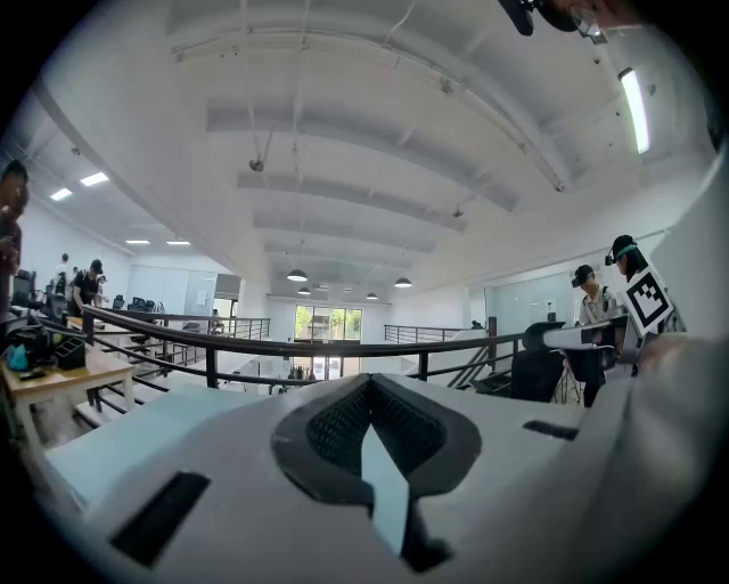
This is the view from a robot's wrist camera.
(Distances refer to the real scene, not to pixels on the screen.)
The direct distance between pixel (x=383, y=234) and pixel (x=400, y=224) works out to 78.6 cm.
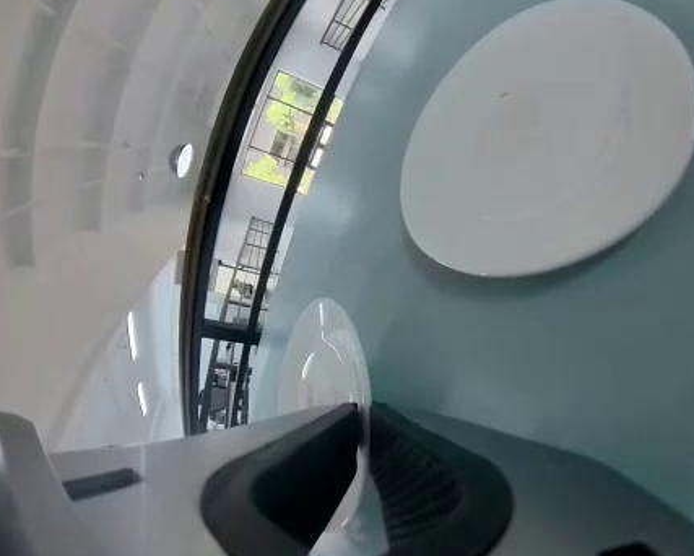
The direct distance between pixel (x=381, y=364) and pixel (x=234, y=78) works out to 70.7 cm.
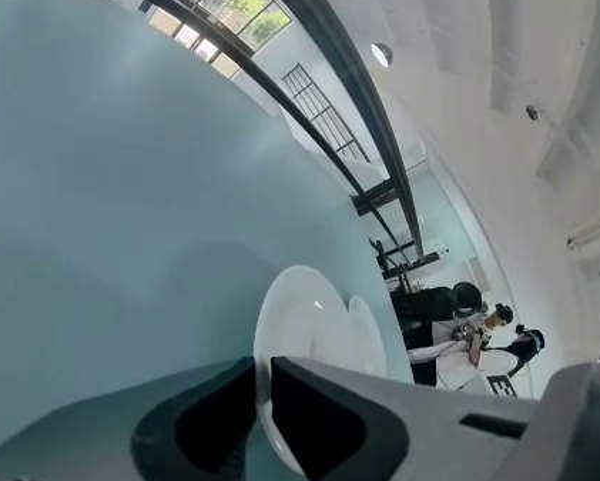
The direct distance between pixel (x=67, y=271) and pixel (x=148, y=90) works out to 19.6 cm.
